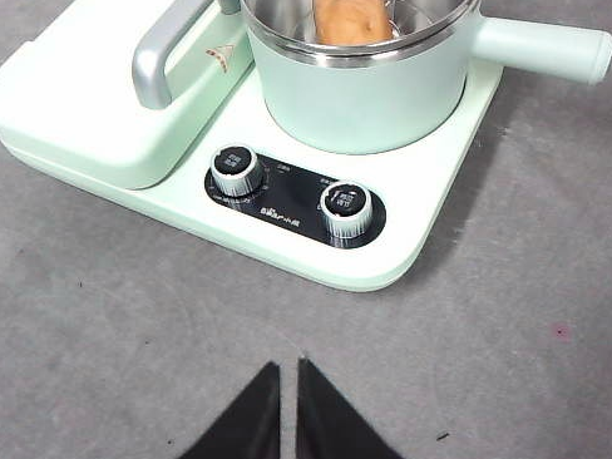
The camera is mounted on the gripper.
Question: Which of the orange-brown potato at (349,10) and point (195,62) is the camera farther from?
Answer: Point (195,62)

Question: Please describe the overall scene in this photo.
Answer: A pale mint-green cooking appliance with two control knobs stands on a grey surface, with a lidded section on the left and a pot with a long handle on the right. An orange-brown item is inside the pot. The dark tips of a gripper are visible at the bottom of the view.

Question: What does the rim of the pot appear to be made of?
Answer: The rim of the pot appears to be made of shiny metal.

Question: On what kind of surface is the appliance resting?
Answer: A mottled grey surface

Question: camera-to-point (65,210) minus camera-to-point (359,48) (inches)? No need to be exact.
Answer: ~6 inches

